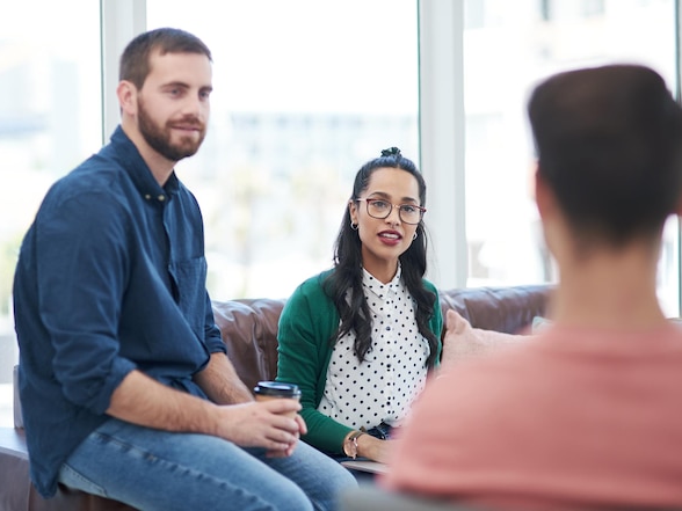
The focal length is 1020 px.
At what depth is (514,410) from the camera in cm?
101

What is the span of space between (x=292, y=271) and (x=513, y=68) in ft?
4.95

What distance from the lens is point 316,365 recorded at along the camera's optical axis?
9.47 ft

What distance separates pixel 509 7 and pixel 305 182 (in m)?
1.41

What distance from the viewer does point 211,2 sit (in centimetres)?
388

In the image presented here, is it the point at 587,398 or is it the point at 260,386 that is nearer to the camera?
the point at 587,398

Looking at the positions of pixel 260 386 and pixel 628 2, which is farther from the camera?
pixel 628 2

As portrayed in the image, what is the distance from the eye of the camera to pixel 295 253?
4131 mm

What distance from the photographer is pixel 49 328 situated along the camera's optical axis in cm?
208

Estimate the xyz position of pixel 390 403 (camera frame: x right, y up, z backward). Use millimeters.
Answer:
(141, -425, -2913)

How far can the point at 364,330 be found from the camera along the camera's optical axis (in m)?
2.90

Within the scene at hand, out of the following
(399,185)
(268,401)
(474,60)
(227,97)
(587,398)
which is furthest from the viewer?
(474,60)

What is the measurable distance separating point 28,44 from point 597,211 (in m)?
2.86

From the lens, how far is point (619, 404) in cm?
99

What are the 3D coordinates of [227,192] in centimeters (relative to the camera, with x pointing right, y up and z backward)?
(-44, 24, -393)

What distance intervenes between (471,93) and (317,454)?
2.52 metres

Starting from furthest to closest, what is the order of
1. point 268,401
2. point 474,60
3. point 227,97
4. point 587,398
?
1. point 474,60
2. point 227,97
3. point 268,401
4. point 587,398

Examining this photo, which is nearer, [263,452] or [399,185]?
[263,452]

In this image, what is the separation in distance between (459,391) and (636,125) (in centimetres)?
32

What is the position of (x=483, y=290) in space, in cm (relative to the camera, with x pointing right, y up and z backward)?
(55, -14, -396)

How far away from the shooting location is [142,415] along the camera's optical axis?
6.96 feet

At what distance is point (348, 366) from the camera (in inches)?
114

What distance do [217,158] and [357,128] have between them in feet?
2.38
